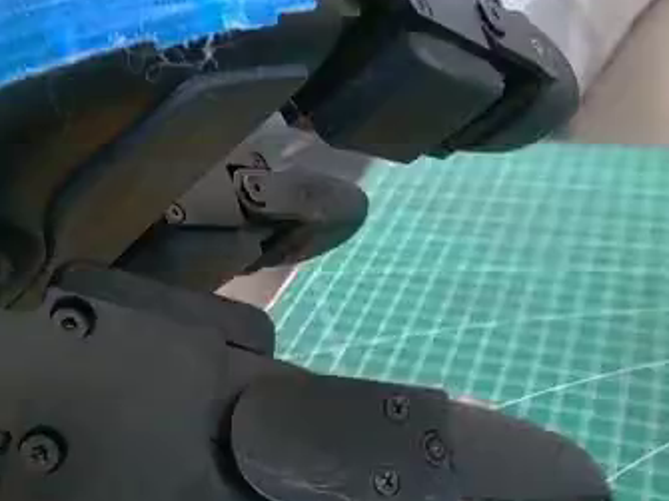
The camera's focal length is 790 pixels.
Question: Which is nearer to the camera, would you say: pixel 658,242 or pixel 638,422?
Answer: Closer: pixel 638,422

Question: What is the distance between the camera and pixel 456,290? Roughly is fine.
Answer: Looks like 12 inches.

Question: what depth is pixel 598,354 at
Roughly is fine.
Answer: Roughly 11 inches.

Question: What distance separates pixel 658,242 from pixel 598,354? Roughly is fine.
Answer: 3 inches

